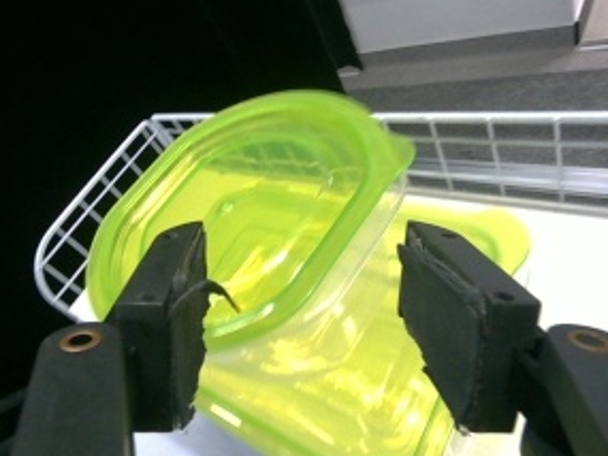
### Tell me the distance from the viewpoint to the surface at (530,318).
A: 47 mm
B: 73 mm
B

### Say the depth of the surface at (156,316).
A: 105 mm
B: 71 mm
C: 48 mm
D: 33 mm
B

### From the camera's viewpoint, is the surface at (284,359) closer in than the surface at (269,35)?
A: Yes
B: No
A

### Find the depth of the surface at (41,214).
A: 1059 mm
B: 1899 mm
A

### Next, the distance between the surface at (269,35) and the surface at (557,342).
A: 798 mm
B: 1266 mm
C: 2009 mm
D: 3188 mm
B

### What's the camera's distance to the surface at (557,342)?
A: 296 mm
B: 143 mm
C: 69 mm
C

